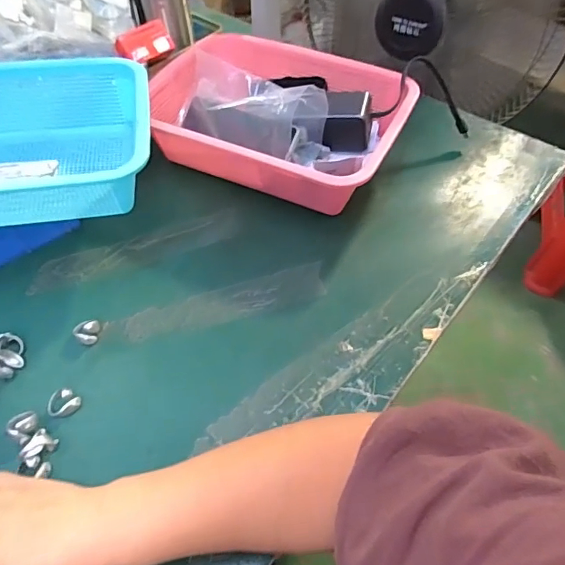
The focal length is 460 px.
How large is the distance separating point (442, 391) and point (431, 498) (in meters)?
1.07

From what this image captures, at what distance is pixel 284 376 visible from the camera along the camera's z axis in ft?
1.39

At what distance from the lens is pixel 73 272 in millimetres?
498

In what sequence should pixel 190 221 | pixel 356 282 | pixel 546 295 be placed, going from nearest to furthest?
1. pixel 356 282
2. pixel 190 221
3. pixel 546 295

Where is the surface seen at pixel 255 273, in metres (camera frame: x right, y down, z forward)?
(-0.029, -0.010, 0.495)

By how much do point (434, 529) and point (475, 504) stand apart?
23mm

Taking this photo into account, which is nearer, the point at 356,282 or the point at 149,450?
the point at 149,450

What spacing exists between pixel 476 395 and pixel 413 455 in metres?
1.08

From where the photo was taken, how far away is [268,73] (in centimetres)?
65.2

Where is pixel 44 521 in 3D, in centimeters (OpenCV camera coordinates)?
(-14.9, 15.0, 29.1)

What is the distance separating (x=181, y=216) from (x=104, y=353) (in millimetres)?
187

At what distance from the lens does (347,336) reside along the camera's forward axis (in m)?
0.45

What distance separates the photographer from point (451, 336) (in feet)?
4.20

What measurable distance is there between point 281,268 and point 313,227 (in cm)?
6.7

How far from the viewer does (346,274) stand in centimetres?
48.8

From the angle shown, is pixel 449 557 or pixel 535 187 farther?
pixel 535 187

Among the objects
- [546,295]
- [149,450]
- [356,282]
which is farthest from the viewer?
[546,295]

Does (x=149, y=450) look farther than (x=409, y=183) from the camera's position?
No

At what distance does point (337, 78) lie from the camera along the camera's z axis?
0.61 m

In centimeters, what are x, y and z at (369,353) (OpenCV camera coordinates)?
(8.2, 6.6, 43.6)

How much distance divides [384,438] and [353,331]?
0.17 m

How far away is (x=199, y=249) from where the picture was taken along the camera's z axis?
516 mm

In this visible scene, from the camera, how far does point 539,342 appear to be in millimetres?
1288
